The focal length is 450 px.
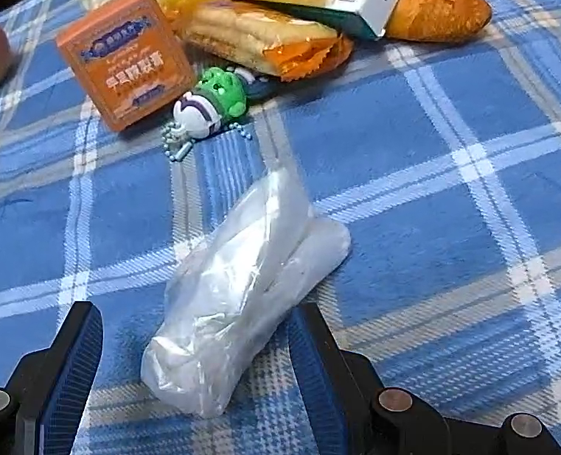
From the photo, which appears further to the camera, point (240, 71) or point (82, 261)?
point (240, 71)

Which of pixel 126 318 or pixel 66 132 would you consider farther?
pixel 66 132

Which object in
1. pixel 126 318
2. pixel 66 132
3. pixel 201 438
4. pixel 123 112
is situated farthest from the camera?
pixel 66 132

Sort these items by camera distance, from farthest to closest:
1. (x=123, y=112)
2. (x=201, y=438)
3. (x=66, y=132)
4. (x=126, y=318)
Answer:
1. (x=66, y=132)
2. (x=123, y=112)
3. (x=126, y=318)
4. (x=201, y=438)

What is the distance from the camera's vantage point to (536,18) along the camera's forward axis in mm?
187

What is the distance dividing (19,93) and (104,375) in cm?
20.0

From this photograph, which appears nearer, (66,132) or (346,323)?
(346,323)

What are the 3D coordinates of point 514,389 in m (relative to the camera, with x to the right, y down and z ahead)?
(0.068, 0.046, 0.111)

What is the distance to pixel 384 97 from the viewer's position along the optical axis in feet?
0.576

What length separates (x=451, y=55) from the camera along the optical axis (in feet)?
0.599

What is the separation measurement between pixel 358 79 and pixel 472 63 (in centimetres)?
5.2

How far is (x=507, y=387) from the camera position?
0.366 ft

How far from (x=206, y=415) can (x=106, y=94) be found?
0.134m

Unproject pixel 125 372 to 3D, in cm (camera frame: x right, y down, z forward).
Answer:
(-4.8, 4.8, 13.6)

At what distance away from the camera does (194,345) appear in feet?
0.345

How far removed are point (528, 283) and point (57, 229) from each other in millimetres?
177

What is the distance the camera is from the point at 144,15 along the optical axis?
162mm

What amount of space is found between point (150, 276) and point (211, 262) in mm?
45

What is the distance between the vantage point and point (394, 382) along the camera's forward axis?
0.120m

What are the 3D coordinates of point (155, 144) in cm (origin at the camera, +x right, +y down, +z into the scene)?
(-5.4, -3.6, 18.9)

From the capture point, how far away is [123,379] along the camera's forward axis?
0.442ft

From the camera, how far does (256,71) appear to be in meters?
0.186

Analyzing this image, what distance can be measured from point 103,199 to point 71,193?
0.061ft
